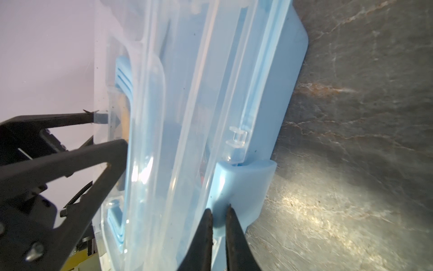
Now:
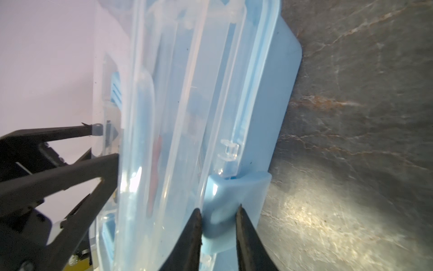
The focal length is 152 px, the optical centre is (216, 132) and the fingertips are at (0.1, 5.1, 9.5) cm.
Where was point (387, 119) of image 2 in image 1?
[379, 104]
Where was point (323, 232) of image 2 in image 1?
[317, 212]
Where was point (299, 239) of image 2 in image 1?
[294, 219]
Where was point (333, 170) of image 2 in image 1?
[328, 154]
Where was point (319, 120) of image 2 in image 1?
[316, 107]
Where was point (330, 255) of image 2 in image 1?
[323, 232]
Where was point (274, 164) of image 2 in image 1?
[273, 151]
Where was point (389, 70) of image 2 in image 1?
[384, 57]
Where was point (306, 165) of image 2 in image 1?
[303, 150]
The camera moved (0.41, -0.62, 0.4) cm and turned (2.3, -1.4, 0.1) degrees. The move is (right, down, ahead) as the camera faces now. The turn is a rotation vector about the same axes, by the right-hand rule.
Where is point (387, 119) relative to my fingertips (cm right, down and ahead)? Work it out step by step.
Match in image 1: (379, 104)
Lens distortion: small, but non-square pixels can throw off triangulation
Estimated depth ≈ 9.8 cm
Right of the camera = (x − centre x) × depth / focal length = (387 − 216) × 9.8 / 152 = 11.0 cm
Down from the camera = (y − centre y) × depth / focal length = (119 − 132) × 9.8 / 152 = -0.8 cm
From the fingertips = (right, down, depth) − fingertips = (11.0, -0.8, 9.8) − (0.1, 5.1, 9.5) = (10.9, -5.9, 0.3) cm
Between the fingers? no
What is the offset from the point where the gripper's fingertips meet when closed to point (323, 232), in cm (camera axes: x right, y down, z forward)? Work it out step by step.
Match in image 1: (317, 212)
Lens distortion: small
With the camera's turn undone = (317, 212) rotated by (-2.3, 1.4, -0.1) degrees = (325, 221)
Parallax in y = 221 − 232 = -11 px
Pixels from centre = 221 − 132 = 89 px
Depth = (focal length × move down − pixels from centre × move ahead) / parallax = (152 × (-0.62) − 89 × 0.4) / (-11) = (-94.24 − 35.6) / (-11) = -129.84 / (-11) = 11.8 cm
Right of the camera ≈ 8.3 cm
Down from the camera ≈ 7.3 cm
From the fingertips = (right, down, depth) − fingertips = (8.3, 7.3, 11.8) − (0.1, 5.1, 9.5) = (8.2, 2.2, 2.3) cm
Between the fingers? no
